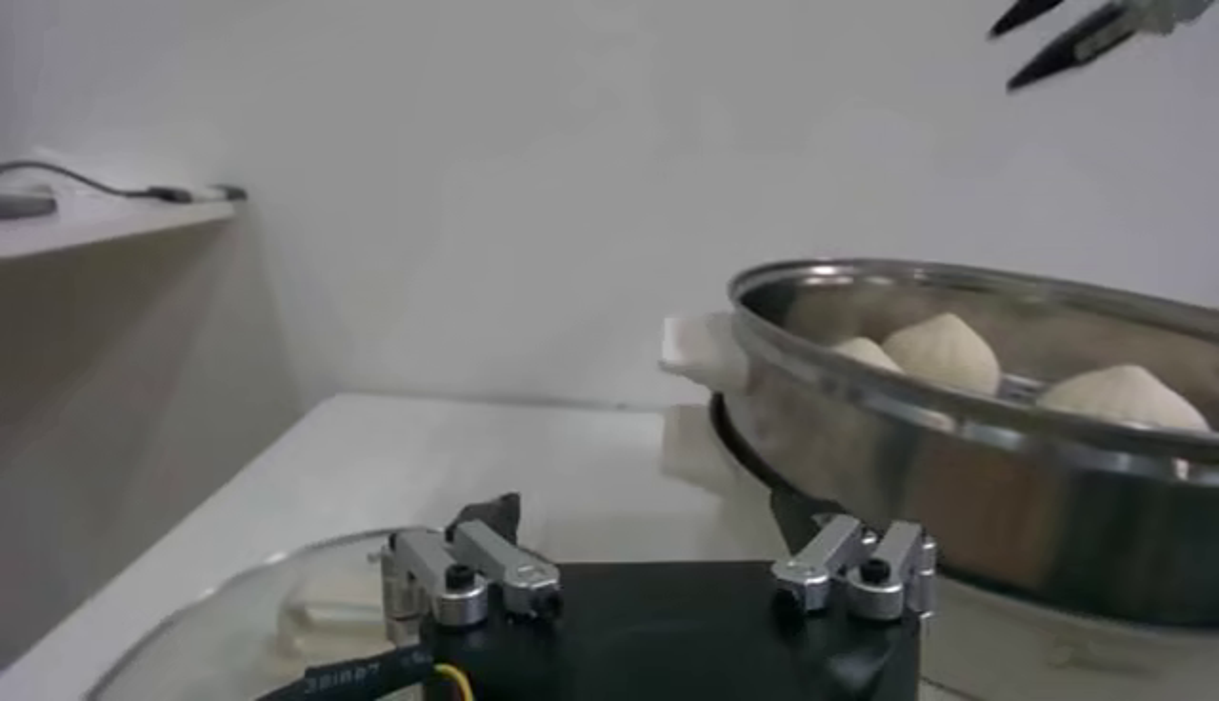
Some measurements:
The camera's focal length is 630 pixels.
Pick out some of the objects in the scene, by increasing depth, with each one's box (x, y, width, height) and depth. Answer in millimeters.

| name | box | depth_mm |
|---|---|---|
| metal steamer pot | [724, 259, 495, 370] | 210 |
| white steamed bun | [1036, 366, 173, 65] | 323 |
| white steamed bun | [832, 337, 71, 36] | 346 |
| white steamed bun | [882, 314, 120, 80] | 387 |
| white shelf | [0, 198, 236, 63] | 489 |

